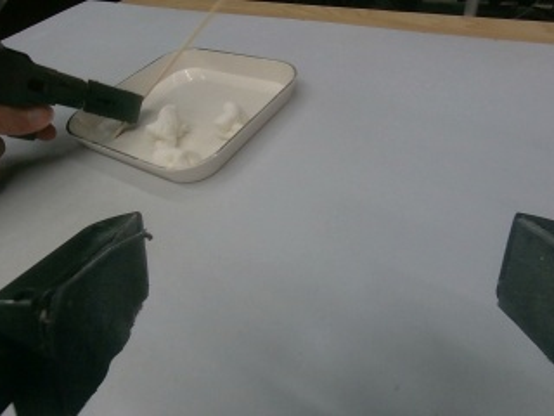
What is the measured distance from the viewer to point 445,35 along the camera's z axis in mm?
348

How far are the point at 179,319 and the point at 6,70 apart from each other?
187mm

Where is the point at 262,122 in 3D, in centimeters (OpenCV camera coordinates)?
(-1.1, -6.3, 27.8)

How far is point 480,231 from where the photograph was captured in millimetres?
193

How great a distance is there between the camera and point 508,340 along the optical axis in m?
0.154

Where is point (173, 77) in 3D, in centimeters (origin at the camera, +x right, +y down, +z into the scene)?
(-10.0, -12.7, 36.7)

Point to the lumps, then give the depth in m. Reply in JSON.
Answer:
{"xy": [167, 125], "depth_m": 0.279}

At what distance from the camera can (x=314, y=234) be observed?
0.683 ft

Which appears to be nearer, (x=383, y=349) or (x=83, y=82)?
(x=383, y=349)

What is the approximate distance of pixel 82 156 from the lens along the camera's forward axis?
296 millimetres

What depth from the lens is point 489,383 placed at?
14.4 centimetres

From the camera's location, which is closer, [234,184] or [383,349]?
[383,349]

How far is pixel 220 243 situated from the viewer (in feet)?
0.702

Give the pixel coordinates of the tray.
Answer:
(264, 96)

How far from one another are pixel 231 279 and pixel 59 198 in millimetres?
152

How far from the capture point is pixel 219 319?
0.181 metres

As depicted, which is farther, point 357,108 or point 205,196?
point 357,108

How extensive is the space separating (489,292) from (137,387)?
6.41 inches

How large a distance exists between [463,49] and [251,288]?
28.5 cm
